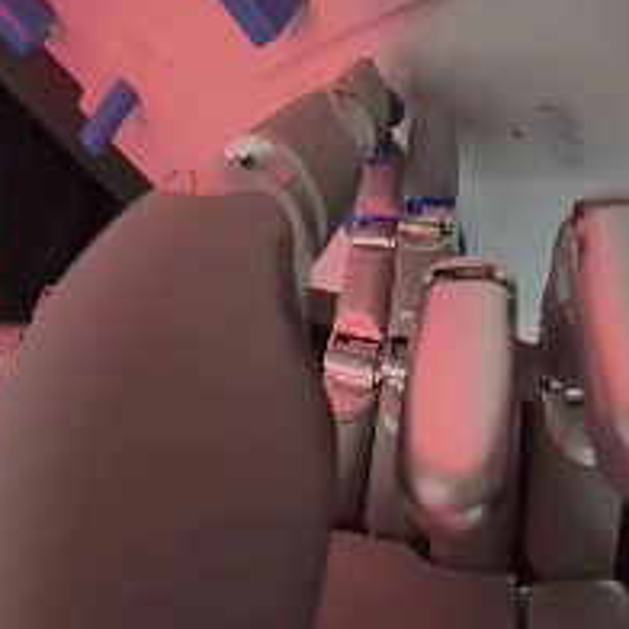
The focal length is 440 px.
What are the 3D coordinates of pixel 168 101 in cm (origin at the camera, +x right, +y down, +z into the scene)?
(-8.1, -9.5, 22.3)

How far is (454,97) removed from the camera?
0.123 metres

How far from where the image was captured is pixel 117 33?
0.193m

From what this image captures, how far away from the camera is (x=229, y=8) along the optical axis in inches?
4.10

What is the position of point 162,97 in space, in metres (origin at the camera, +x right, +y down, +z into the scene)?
(-0.085, -0.097, 0.223)

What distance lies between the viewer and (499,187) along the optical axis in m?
0.143

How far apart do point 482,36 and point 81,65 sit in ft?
0.890

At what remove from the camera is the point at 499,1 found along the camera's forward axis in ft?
0.292

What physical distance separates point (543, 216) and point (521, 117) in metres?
0.037

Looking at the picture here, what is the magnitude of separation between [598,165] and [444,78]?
0.050 metres

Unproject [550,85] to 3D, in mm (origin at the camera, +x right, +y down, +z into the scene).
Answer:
(63, -47, 100)

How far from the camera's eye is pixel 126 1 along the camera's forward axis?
0.167 metres

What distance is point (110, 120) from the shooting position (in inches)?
8.44

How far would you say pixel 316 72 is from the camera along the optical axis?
0.147m

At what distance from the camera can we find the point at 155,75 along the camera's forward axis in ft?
0.685
